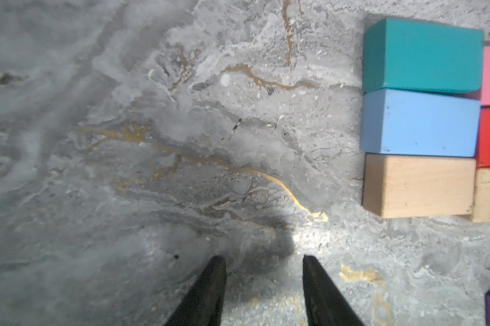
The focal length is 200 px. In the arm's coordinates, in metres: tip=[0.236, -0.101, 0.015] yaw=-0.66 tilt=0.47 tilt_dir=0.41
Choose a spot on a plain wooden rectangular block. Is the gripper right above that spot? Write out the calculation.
Plain wooden rectangular block: at (412, 186)
Going straight down, the gripper lands at: (261, 258)
Gap right in the image ~ 0.073 m
Gap up in the image ~ 0.035 m
Image right, in the arm's axes = (cos(yaw), sin(yaw)) = (cos(-0.66), sin(-0.66)) = (0.790, -0.613)
Image up, in the arm's axes = (-sin(yaw), cos(yaw)) = (0.613, 0.790)
Move = gap right * image right + gap up * image up = 0.073 * (0.790, -0.613) + 0.035 * (0.613, 0.790) = (0.079, -0.017) m
Target = tip + move = (0.236, -0.101) + (0.079, -0.017) = (0.315, -0.118) m
Length of the move = sqrt(0.079**2 + (-0.017)**2) = 0.081 m
Lined up (within 0.02 m)? 0.081 >= 0.02, so no
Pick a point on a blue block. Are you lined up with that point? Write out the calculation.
Blue block: at (412, 122)
Going straight down, the gripper lands at: (261, 258)
Gap right in the image ~ 0.071 m
Gap up in the image ~ 0.064 m
Image right, in the arm's axes = (cos(yaw), sin(yaw)) = (cos(-0.66), sin(-0.66)) = (0.790, -0.613)
Image up, in the arm's axes = (-sin(yaw), cos(yaw)) = (0.613, 0.790)
Move = gap right * image right + gap up * image up = 0.071 * (0.790, -0.613) + 0.064 * (0.613, 0.790) = (0.095, 0.007) m
Target = tip + move = (0.236, -0.101) + (0.095, 0.007) = (0.331, -0.094) m
Length of the move = sqrt(0.095**2 + 0.007**2) = 0.095 m
Lined up (within 0.02 m)? 0.095 >= 0.02, so no
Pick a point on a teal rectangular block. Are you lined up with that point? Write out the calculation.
Teal rectangular block: at (422, 56)
Going straight down, the gripper lands at: (261, 258)
Gap right in the image ~ 0.074 m
Gap up in the image ~ 0.093 m
Image right, in the arm's axes = (cos(yaw), sin(yaw)) = (cos(-0.66), sin(-0.66)) = (0.790, -0.613)
Image up, in the arm's axes = (-sin(yaw), cos(yaw)) = (0.613, 0.790)
Move = gap right * image right + gap up * image up = 0.074 * (0.790, -0.613) + 0.093 * (0.613, 0.790) = (0.115, 0.028) m
Target = tip + move = (0.236, -0.101) + (0.115, 0.028) = (0.351, -0.073) m
Length of the move = sqrt(0.115**2 + 0.028**2) = 0.118 m
Lined up (within 0.02 m)? 0.118 >= 0.02, so no
